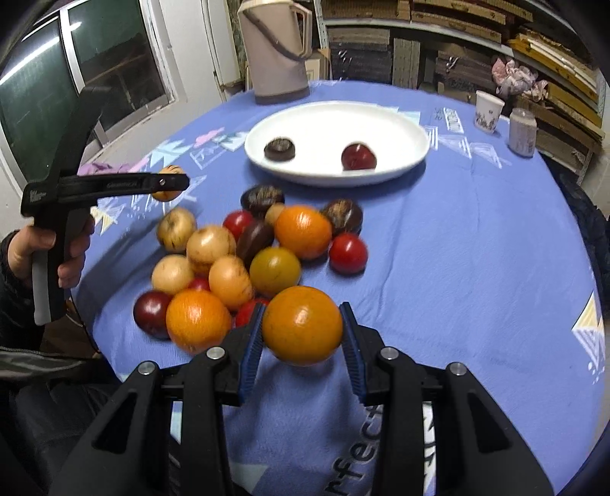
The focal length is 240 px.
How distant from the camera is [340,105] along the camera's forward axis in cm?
36.2

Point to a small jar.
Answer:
(522,132)

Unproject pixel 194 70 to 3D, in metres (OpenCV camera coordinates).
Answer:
(-0.699, -1.185, 1.069)

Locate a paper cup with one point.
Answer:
(489, 111)

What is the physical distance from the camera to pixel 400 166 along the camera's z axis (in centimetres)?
21.3

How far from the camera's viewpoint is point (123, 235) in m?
0.265

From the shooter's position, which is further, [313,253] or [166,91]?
[166,91]

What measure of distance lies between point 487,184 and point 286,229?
11.06 inches

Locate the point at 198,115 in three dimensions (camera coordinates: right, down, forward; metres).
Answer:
(-0.700, -0.920, 1.282)

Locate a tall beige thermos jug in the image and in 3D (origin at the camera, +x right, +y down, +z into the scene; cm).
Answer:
(276, 50), at (-5.8, -47.4, 39.8)

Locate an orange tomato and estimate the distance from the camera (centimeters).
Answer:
[302, 325], 9.1 centimeters

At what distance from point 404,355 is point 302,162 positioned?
0.889 ft

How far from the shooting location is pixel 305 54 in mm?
441

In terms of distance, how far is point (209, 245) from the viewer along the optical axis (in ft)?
0.572

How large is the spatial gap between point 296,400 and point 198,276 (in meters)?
0.125

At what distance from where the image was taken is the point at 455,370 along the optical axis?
0.060 metres

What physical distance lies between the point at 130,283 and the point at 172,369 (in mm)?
197

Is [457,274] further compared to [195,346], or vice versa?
[457,274]

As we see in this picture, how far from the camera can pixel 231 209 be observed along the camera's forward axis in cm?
25.9

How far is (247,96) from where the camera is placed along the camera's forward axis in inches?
24.50

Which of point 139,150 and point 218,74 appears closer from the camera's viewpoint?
point 139,150
